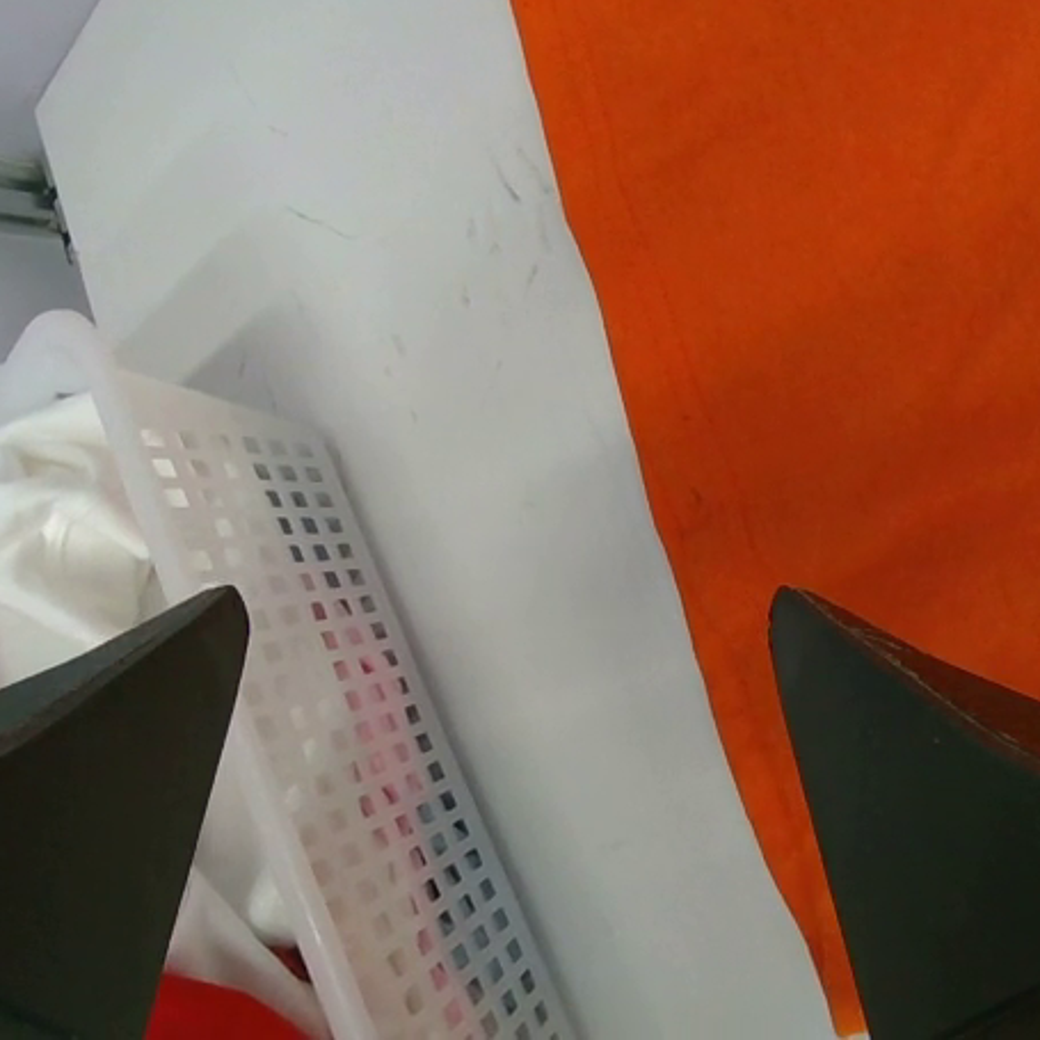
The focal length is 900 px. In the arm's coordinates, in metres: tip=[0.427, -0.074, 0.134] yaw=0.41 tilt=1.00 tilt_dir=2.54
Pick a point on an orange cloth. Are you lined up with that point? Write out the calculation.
Orange cloth: pixel (917, 289)
Going straight down, the gripper lands at: (786, 538)
Gap right in the image ≈ 0.032 m
Gap up in the image ≈ 0.063 m
Image right, in the arm's axes = (cos(yaw), sin(yaw)) = (cos(0.41), sin(0.41)) = (0.917, 0.399)
Image up, in the arm's axes = (-sin(yaw), cos(yaw)) = (-0.399, 0.917)
Move = gap right × image right + gap up × image up = 0.032 × (0.917, 0.399) + 0.063 × (-0.399, 0.917) = (0.004, 0.071) m
Goal = tip + move = (0.427, -0.074) + (0.004, 0.071) = (0.431, -0.003) m
Distance to move = √(0.004² + 0.071²) = 0.071 m
Lined up (within 0.02 m)? 0.071 ≥ 0.02, so no
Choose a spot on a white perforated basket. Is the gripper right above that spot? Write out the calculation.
White perforated basket: pixel (325, 673)
Going straight down, the gripper lands at: (786, 538)
Gap right in the image ≈ -0.128 m
Gap up in the image ≈ -0.048 m
Image right, in the arm's axes = (cos(yaw), sin(yaw)) = (cos(0.41), sin(0.41)) = (0.917, 0.399)
Image up, in the arm's axes = (-sin(yaw), cos(yaw)) = (-0.399, 0.917)
Move = gap right × image right + gap up × image up = -0.128 × (0.917, 0.399) + (-0.048) × (-0.399, 0.917) = (-0.098, -0.095) m
Goal = tip + move = (0.427, -0.074) + (-0.098, -0.095) = (0.329, -0.169) m
Distance to move = √((-0.098)² + (-0.095)²) = 0.136 m
Lined up (within 0.02 m)? 0.136 ≥ 0.02, so no
